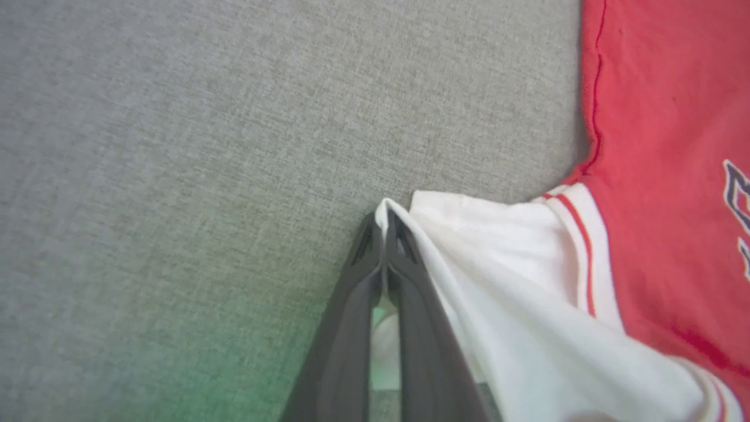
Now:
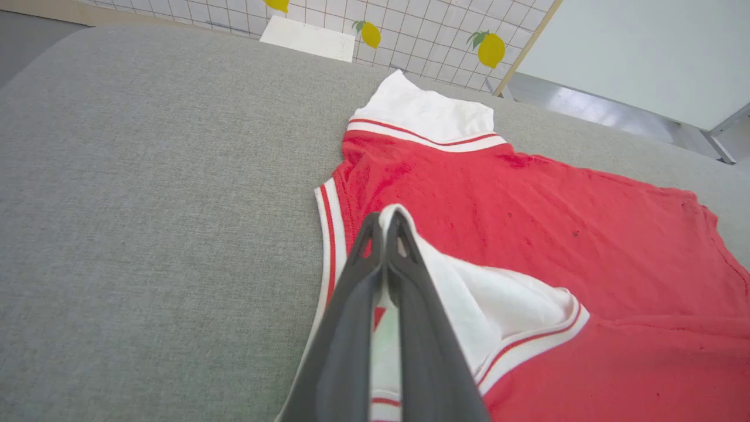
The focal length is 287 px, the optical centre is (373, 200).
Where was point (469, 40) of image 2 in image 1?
out of view
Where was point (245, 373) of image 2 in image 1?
[362, 176]
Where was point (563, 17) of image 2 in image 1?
out of view
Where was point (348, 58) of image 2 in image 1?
out of view
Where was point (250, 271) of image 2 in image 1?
[383, 47]
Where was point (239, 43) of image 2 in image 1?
out of view
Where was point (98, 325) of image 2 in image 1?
[162, 53]
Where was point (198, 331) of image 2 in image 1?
[304, 101]
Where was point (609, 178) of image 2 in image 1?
out of view
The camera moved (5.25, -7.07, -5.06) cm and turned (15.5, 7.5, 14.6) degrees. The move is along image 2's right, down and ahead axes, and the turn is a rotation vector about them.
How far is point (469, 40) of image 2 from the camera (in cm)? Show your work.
In image 1: out of view, so can't triangulate
Depth by eye ≈ 77.3 cm
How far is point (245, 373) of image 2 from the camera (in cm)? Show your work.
In image 1: (362, 176)
Lens distortion: small
Corrected for the turn = (362, 176) rotated by (-15.5, -7.5, -14.6) degrees = (328, 262)
Disparity in y = 262 - 373 = -111 px
Pixels from centre = 262 - 200 = 62 px
Depth = (focal length * move down - pixels from centre * move ahead) / disparity = (287 * (-7.07) - 62 * (-5.06)) / (-111) = (-2029.09 - (-313.72)) / (-111) = -1715.37 / (-111) = 15.5 cm
